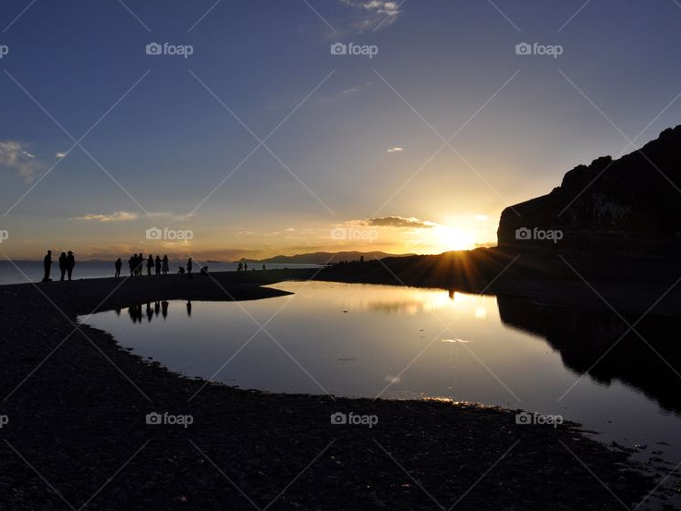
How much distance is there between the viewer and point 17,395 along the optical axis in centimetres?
1468

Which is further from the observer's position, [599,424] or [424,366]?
[424,366]

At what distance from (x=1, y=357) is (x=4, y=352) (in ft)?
2.94

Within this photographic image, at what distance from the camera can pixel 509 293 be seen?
6358cm

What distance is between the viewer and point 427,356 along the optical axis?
2429 centimetres

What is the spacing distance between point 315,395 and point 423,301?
4059 centimetres

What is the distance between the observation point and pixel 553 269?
249ft

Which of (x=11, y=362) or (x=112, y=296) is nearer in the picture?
(x=11, y=362)

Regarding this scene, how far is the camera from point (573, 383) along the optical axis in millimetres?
19457

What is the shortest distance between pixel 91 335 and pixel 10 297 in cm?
1737

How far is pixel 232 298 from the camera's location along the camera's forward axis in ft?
175

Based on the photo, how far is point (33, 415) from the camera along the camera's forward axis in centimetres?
1304

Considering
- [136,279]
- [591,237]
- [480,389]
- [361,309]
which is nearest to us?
[480,389]

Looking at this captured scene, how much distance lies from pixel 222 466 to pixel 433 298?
2045 inches

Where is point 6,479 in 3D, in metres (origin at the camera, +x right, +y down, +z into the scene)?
(-6.62, 4.44, 9.25)

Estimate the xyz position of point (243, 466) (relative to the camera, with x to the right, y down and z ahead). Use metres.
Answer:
(-2.21, 4.82, 10.69)

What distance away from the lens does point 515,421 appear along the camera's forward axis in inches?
570

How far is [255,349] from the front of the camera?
24.8 m

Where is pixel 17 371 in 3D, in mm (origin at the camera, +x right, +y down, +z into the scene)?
(-12089, 4329, 17402)

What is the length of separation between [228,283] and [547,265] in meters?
52.2

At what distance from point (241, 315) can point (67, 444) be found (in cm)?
2763

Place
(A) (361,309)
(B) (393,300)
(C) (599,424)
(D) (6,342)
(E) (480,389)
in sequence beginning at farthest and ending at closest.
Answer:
1. (B) (393,300)
2. (A) (361,309)
3. (D) (6,342)
4. (E) (480,389)
5. (C) (599,424)

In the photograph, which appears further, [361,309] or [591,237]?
[591,237]
